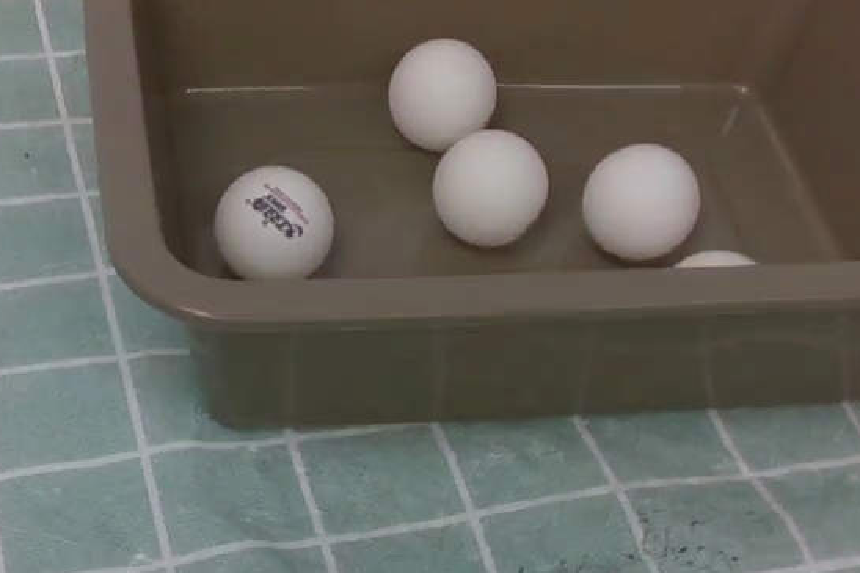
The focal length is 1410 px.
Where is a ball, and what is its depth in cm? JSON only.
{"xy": [446, 85], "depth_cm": 51.4}
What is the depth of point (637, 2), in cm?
54.8
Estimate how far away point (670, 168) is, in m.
0.485
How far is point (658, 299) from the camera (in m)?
0.373
